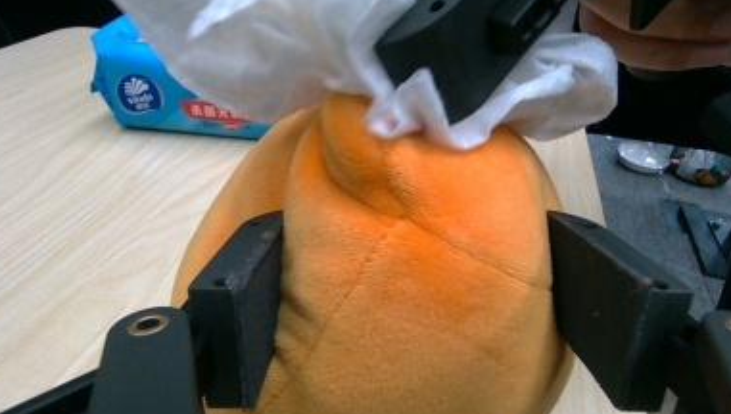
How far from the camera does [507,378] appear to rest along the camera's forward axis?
7.3 cm

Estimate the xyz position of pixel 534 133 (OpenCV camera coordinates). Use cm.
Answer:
(3.6, -1.6, 8.8)

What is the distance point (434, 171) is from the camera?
7.3 cm

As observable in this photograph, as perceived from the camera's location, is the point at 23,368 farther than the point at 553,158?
No

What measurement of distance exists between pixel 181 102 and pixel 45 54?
0.28 m

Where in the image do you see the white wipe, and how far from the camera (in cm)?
(290, 41), 7.3 cm

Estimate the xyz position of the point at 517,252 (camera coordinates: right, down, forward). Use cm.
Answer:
(2.8, 0.8, 7.4)

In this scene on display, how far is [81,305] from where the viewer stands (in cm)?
19.6

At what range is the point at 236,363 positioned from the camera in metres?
0.07

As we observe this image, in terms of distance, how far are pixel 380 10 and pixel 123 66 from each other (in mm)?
284

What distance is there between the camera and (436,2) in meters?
0.07

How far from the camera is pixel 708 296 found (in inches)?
40.31

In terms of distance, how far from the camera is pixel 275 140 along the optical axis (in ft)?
0.31

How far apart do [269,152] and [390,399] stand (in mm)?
58

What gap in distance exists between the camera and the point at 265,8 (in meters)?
0.07

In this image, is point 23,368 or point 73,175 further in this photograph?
point 73,175

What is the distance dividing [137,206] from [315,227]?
216mm

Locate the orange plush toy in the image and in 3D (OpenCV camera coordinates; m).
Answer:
[405, 299], at (0.007, 0.016, 0.073)

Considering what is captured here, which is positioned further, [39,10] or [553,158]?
[39,10]
